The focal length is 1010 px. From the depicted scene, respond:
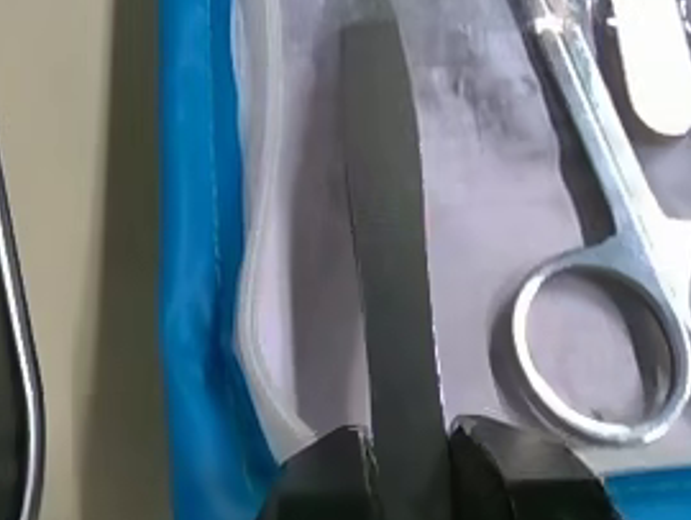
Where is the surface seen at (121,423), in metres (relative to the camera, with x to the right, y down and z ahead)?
(-0.030, 0.022, 0.132)

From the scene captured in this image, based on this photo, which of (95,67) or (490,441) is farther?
(95,67)

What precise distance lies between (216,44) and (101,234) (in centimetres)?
3.1

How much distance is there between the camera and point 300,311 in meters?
0.130

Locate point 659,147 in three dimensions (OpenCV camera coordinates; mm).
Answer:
(44, -15, 144)

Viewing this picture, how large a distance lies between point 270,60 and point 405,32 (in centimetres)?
2.0

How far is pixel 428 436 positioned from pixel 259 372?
30mm

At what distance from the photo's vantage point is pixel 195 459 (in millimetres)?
116

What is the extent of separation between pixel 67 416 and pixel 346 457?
59mm

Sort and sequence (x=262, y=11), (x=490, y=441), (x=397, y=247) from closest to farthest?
(x=490, y=441) → (x=397, y=247) → (x=262, y=11)

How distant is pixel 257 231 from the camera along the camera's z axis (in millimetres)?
129

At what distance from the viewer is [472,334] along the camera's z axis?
0.131m

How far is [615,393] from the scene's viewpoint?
128 millimetres

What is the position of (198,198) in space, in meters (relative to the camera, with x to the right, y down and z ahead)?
(-0.019, -0.008, 0.131)

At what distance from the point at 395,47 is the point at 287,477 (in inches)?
2.81

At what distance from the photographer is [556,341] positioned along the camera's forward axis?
13.0 centimetres

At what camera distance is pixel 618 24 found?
0.493 feet

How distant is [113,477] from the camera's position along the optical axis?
0.129m

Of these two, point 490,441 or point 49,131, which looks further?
point 49,131

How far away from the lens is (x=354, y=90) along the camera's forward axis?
5.19 inches

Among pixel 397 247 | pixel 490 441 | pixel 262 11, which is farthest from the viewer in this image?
pixel 262 11
